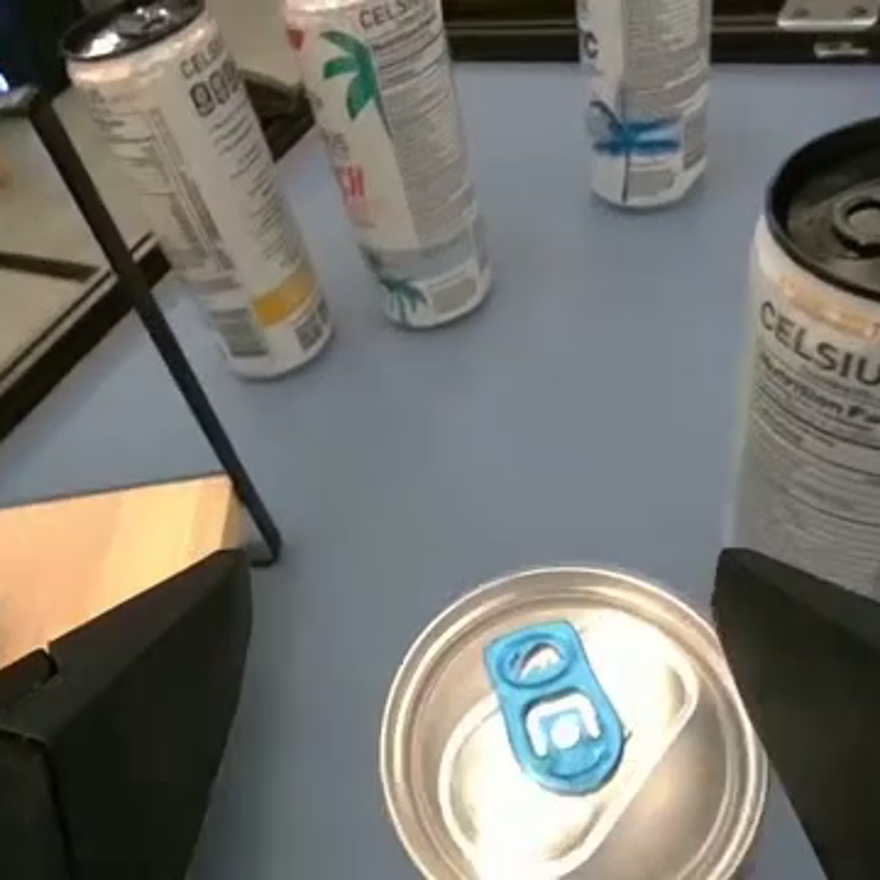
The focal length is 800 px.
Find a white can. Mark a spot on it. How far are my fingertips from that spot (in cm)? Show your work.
Where the fingertips would meet: at (484, 587), depth ≈ 11.0 cm
White can: at (639, 35), depth ≈ 33.4 cm
Ahead = object depth - fingertip depth = 33.4 - 11.0 = 22.4 cm
Right of the fingertips ≈ 8.7 cm
Down from the fingertips ≈ -19.5 cm
Straight-line distance = √(ahead² + right² + down²) = √(22.4² + 8.7² + (-19.5)²) = 30.9 cm
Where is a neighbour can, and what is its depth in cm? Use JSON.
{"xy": [150, 64], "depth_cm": 27.0}
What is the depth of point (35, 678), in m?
0.07
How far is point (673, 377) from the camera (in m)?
0.32
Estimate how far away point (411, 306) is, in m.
0.36
